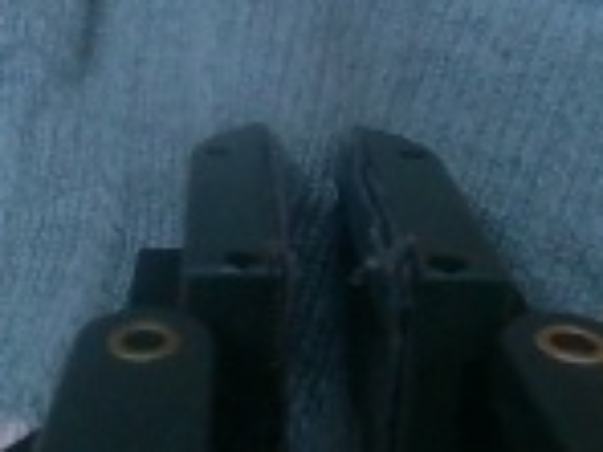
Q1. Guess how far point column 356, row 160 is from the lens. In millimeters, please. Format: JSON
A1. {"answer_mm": 94}

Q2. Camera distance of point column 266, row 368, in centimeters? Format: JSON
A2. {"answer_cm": 8}

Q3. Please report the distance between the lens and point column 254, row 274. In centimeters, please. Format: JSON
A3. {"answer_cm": 7}

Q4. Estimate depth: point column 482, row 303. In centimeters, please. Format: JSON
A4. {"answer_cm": 8}

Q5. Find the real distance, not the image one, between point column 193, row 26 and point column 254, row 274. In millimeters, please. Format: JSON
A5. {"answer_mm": 41}

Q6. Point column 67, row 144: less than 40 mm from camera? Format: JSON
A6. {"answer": false}

